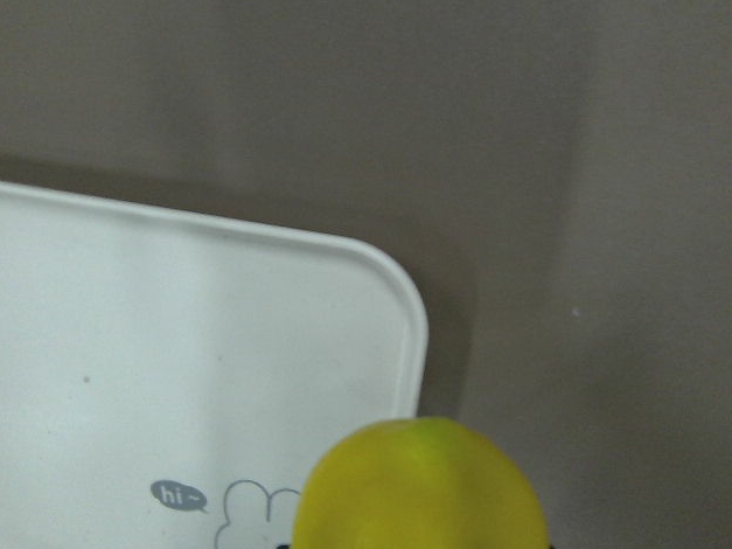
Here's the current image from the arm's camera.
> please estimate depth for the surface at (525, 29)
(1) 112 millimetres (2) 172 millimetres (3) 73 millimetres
(2) 172 millimetres
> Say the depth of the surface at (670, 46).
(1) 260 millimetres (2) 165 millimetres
(2) 165 millimetres
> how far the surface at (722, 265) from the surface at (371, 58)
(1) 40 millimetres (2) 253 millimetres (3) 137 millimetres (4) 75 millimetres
(3) 137 millimetres
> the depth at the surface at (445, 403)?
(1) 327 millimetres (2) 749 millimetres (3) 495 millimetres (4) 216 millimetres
(4) 216 millimetres
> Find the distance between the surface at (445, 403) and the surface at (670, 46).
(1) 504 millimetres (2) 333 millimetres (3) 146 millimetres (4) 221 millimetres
(3) 146 millimetres
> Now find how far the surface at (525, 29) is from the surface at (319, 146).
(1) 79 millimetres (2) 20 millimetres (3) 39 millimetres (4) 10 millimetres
(1) 79 millimetres
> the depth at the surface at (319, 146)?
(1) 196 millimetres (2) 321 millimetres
(1) 196 millimetres
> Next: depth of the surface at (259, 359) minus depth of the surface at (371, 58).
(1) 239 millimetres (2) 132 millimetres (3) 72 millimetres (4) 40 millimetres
(4) 40 millimetres
